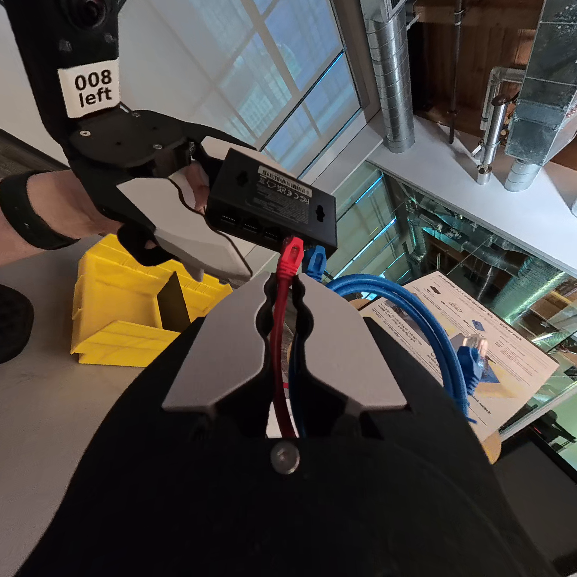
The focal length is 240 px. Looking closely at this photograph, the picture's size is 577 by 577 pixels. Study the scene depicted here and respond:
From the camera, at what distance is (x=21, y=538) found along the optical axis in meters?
0.201

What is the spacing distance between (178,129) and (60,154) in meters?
2.853

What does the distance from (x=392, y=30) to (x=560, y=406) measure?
18.191 feet

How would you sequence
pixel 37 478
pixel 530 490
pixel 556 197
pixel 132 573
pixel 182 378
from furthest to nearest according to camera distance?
pixel 556 197 → pixel 530 490 → pixel 37 478 → pixel 182 378 → pixel 132 573

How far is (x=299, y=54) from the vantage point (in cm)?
251.3

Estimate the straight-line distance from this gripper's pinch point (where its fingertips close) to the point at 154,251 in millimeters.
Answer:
88

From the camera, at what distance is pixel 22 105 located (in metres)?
1.770

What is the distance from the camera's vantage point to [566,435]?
11.664ft

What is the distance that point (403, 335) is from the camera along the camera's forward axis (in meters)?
0.486

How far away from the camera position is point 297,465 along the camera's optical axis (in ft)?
0.162

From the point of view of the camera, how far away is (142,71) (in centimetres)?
202.0

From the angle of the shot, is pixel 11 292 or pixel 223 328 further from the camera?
pixel 11 292

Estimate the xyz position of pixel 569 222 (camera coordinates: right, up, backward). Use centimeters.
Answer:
(247.0, 58.0, -212.9)

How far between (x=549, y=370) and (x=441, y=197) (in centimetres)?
286.4

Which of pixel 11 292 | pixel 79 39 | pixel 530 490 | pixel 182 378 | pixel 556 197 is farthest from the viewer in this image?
pixel 556 197

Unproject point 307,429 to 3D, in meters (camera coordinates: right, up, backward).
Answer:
(0.009, -0.065, -0.111)

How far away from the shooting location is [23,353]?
29.4 centimetres

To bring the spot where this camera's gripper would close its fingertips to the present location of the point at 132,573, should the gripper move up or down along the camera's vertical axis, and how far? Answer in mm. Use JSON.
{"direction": "down", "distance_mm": 50}

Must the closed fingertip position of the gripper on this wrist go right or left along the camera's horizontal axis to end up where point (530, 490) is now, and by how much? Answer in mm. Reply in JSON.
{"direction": "right", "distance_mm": 662}

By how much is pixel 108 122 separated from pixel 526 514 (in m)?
1.142

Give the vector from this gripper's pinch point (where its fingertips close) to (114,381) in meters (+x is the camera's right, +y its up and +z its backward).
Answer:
(-0.250, -0.141, -0.204)

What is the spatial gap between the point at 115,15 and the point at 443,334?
0.838 feet

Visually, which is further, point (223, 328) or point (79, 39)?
point (79, 39)

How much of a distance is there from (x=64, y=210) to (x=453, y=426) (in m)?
0.296

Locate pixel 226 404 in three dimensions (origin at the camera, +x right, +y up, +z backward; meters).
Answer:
(-0.017, -0.031, -0.065)

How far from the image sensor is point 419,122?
10.338ft

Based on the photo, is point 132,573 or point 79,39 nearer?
point 132,573
